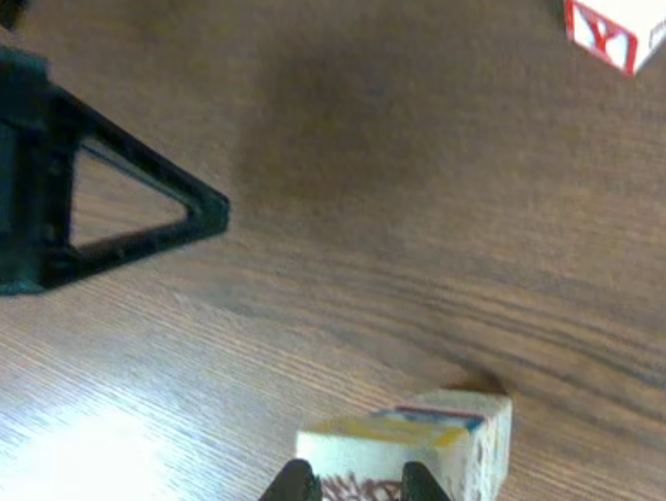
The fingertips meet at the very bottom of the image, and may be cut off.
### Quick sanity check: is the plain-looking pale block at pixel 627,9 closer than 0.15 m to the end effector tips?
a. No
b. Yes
a

